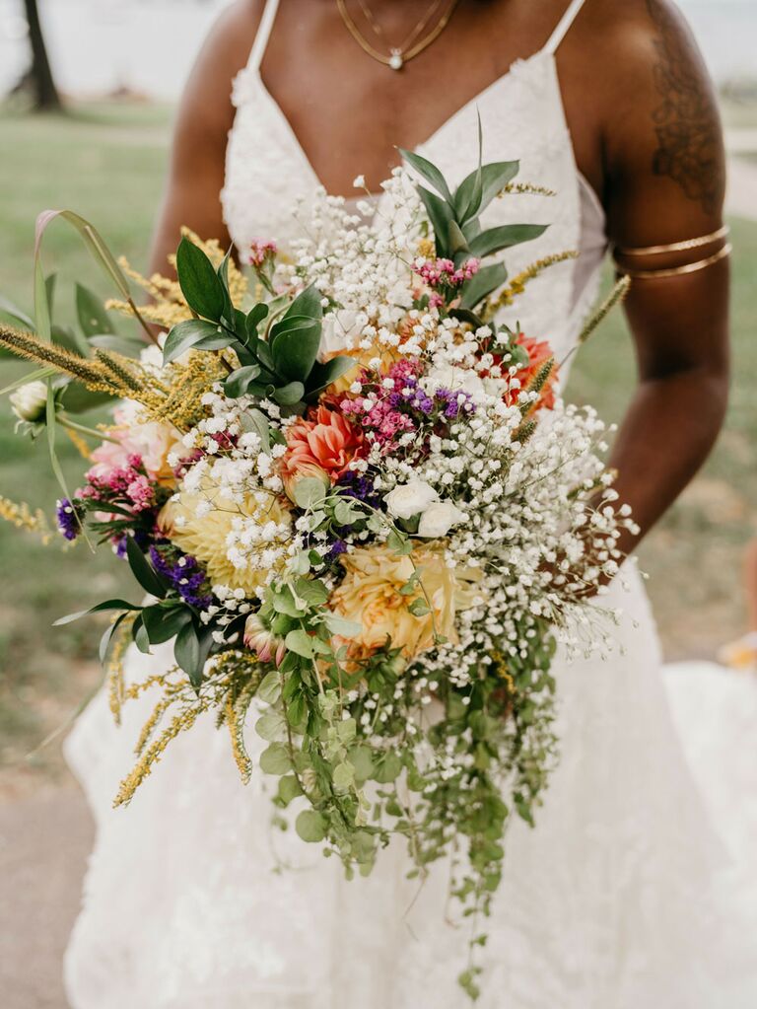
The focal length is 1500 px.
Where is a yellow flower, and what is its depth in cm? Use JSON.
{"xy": [393, 607], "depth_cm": 103.1}
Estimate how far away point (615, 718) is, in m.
1.501
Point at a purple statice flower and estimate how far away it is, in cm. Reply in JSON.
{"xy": [182, 575], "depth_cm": 105.6}
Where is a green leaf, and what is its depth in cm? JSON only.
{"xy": [97, 611], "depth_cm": 102.4}
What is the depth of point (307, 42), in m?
1.441
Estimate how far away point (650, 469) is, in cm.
134.3
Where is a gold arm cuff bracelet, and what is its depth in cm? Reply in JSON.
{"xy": [677, 268], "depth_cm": 134.2}
